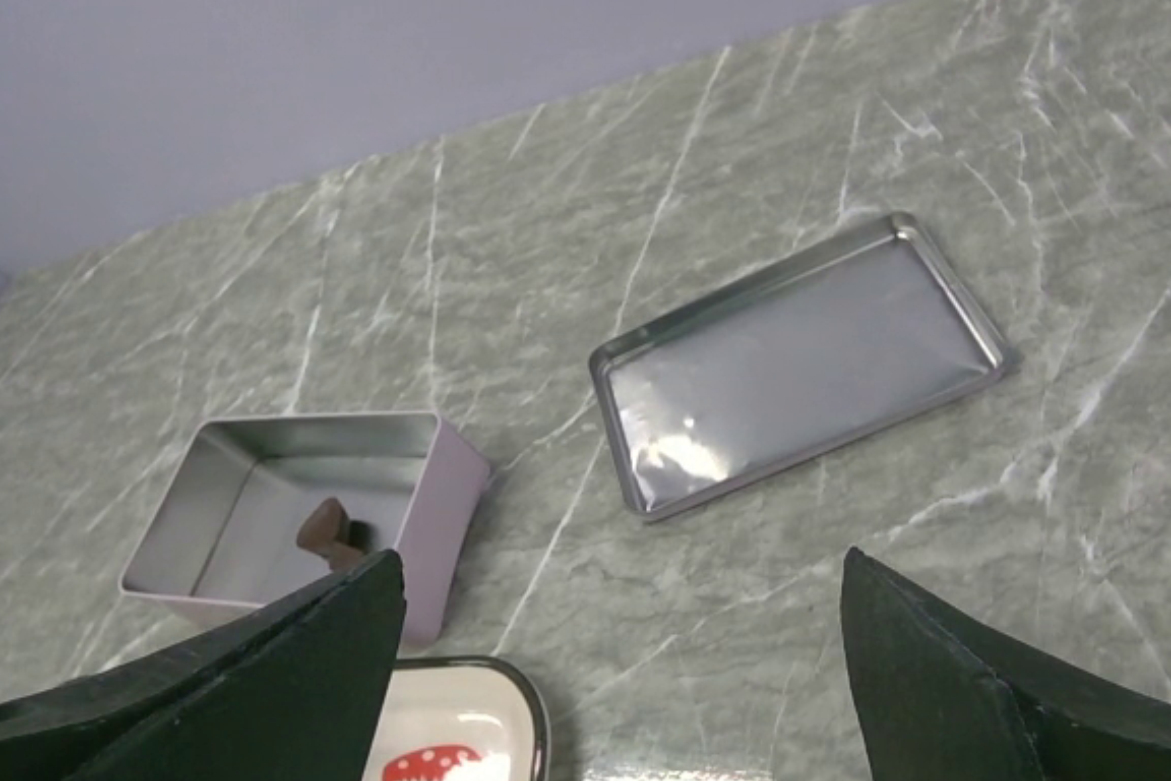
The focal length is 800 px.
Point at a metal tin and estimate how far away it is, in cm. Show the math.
Pixel: (858, 334)
Edge pixels: (609, 434), (965, 289)
Apparent size = √((965 − 609)² + (434 − 289)²) = 384 px
True size ≈ 19.6 cm
Distance = focal length × true size ÷ apparent size = 800 × 19.6 ÷ 384 = 40.8 cm
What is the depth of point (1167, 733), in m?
0.067
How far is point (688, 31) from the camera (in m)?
0.573
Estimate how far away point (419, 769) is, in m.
0.370
